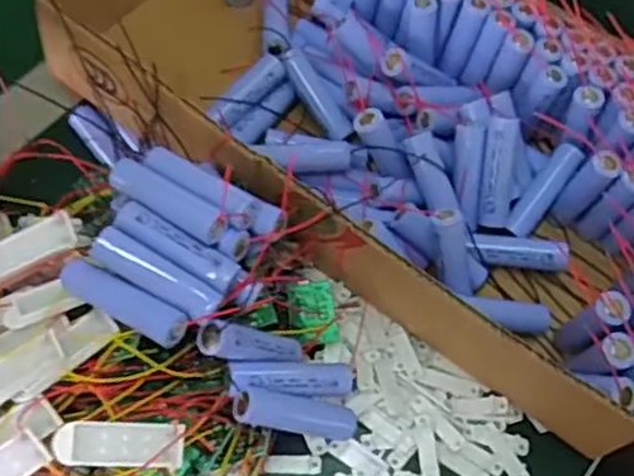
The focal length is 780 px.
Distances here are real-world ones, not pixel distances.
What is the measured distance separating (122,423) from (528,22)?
1.095ft

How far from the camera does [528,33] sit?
48.2cm

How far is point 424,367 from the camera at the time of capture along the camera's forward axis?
0.45 meters

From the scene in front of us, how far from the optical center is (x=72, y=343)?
379 millimetres

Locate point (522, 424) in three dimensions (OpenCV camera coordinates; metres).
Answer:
(0.116, 0.105, 0.438)

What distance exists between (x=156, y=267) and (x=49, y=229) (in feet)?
0.23

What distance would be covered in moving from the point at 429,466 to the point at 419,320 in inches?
3.19

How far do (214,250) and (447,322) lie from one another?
144 millimetres

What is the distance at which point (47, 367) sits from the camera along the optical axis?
36.6 cm

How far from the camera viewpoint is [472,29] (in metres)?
0.50

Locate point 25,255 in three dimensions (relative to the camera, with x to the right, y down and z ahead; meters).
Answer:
(-0.152, 0.009, 0.411)

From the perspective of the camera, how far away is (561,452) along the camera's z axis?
16.91 inches

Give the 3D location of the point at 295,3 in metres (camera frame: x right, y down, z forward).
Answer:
(-0.015, -0.165, 0.556)

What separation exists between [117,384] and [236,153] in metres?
0.14

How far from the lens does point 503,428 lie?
43.5cm

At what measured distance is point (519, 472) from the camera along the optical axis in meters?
0.42

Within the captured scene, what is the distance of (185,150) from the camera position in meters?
0.45

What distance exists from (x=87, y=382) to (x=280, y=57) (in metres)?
0.24
